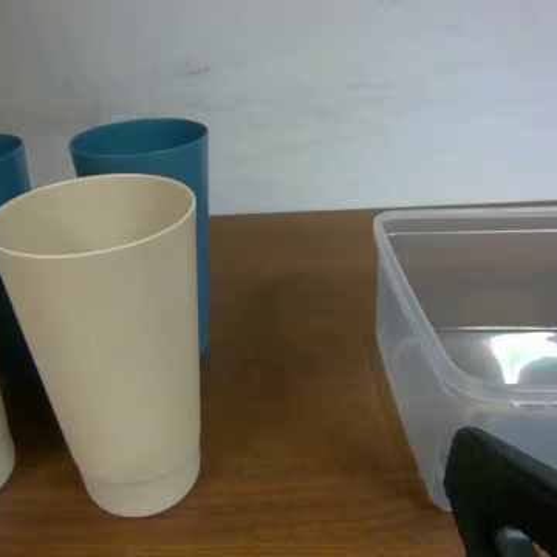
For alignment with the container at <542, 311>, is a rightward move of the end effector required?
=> yes
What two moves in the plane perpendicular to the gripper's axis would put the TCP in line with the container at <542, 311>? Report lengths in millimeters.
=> right 251 millimeters; down 116 millimeters
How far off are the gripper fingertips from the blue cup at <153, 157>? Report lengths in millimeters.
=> 218 millimeters
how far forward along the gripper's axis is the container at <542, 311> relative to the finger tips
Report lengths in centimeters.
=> 25.9 centimeters
